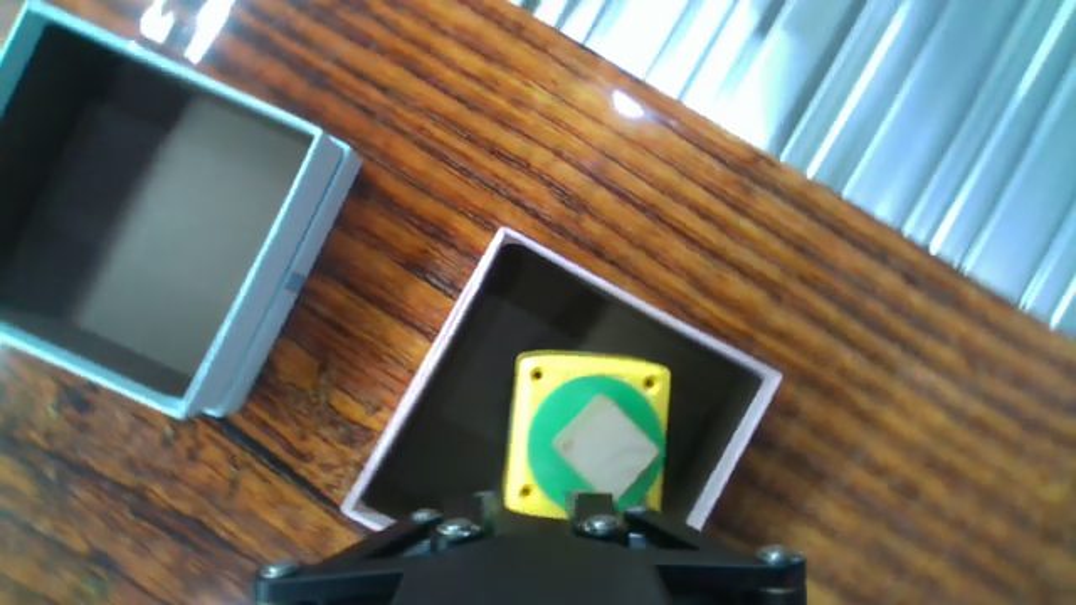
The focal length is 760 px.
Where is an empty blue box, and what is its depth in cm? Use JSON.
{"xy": [253, 320], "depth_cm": 36.5}
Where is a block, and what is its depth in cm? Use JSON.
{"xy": [587, 439], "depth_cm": 29.1}
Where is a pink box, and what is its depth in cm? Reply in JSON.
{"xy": [421, 412], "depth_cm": 40.2}
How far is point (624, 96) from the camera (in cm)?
42.1
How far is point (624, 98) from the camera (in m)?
0.42
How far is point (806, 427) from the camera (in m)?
0.41
